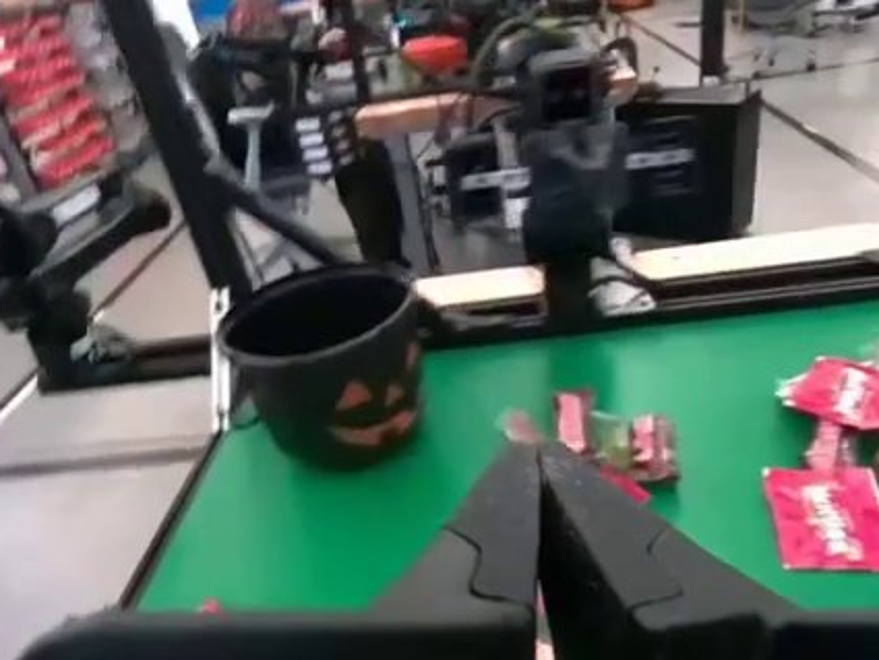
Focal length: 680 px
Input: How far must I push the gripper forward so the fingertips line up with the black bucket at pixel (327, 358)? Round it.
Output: 38 centimeters
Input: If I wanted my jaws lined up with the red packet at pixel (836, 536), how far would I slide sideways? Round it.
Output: 24 centimeters right
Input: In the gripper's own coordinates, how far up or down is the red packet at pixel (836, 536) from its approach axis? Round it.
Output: 21 centimeters down
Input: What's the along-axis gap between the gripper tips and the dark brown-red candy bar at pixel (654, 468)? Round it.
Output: 35 centimeters
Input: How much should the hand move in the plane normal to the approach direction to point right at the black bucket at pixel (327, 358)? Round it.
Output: 11 centimeters left, 11 centimeters down
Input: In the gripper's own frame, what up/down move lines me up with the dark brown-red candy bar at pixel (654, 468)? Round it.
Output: 19 centimeters down
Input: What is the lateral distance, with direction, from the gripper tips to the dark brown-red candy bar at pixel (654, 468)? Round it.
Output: 13 centimeters right
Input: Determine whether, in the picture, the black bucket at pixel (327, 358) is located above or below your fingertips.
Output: above
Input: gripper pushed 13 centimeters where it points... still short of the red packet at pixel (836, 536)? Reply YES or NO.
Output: YES
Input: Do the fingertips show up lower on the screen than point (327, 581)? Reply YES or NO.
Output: NO
